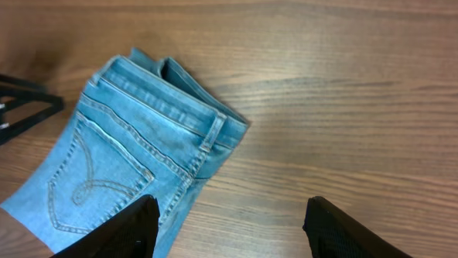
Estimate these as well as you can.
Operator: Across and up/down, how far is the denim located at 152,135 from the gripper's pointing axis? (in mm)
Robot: left by 113 millimetres / down by 98 millimetres
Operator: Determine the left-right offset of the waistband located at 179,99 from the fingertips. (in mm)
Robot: left by 71 millimetres
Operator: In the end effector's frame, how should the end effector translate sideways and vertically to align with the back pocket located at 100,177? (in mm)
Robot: left by 198 millimetres / down by 166 millimetres
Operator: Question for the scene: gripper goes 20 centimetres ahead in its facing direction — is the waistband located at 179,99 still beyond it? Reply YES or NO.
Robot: YES
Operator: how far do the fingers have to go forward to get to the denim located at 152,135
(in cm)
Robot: 23.7 centimetres
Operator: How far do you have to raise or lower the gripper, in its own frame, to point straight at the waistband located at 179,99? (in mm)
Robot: down by 47 millimetres
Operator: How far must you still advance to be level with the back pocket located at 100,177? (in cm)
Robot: 22.9 centimetres
